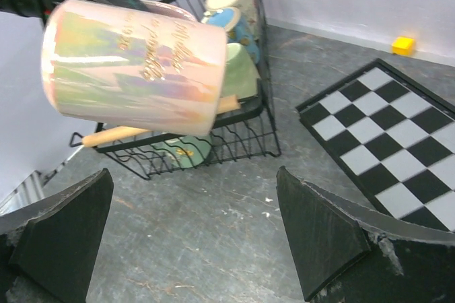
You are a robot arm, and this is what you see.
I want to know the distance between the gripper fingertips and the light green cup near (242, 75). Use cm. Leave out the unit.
41.1
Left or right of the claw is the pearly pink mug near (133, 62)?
left
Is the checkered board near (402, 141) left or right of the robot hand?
right
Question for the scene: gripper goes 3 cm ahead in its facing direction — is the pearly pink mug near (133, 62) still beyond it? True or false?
true
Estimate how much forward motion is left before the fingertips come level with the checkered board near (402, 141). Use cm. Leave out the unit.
16.6
